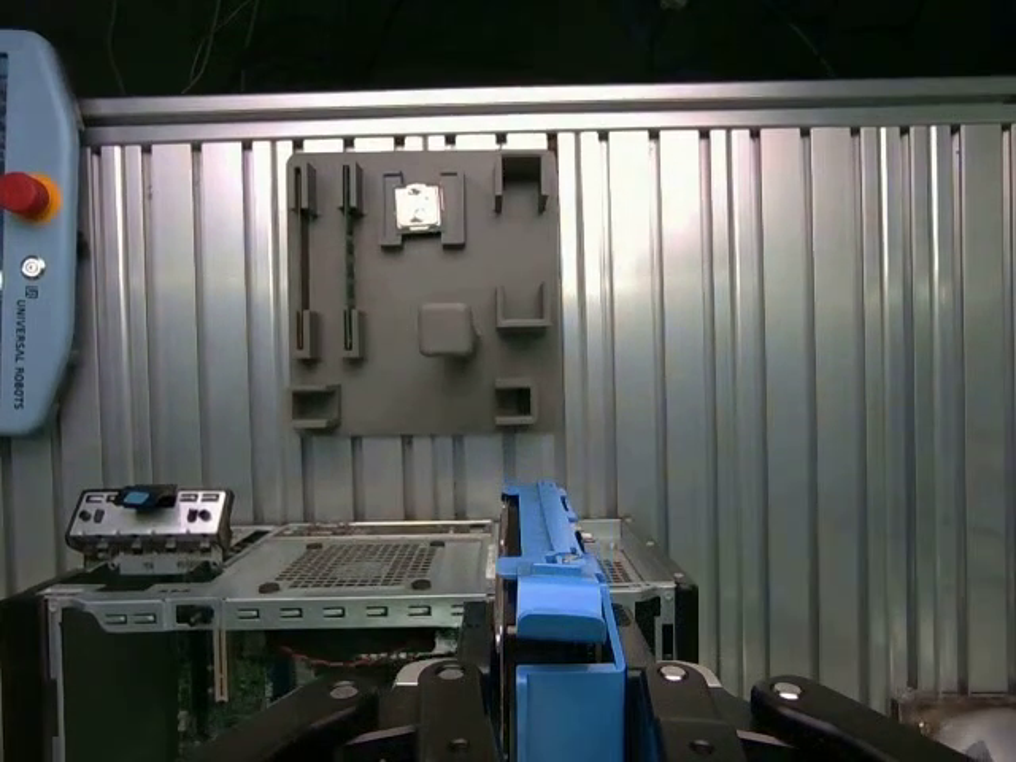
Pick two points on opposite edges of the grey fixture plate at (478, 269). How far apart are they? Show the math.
Actual span ≈ 21.7 cm
Edge pixels: (420, 152), (426, 434)
Apparent span = √((426 − 420)² + (434 − 152)²) = 282 px
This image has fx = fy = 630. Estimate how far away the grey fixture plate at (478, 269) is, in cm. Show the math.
Depth = focal length × actual span / apparent span = 630 × 21.7 / 282 = 48.5 cm
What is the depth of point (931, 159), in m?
0.493
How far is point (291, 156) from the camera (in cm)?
47.9
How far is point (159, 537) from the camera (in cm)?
35.9
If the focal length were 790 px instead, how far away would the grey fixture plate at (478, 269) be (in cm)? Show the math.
Depth = focal length × actual span / apparent span = 790 × 21.7 / 282 = 60.8 cm
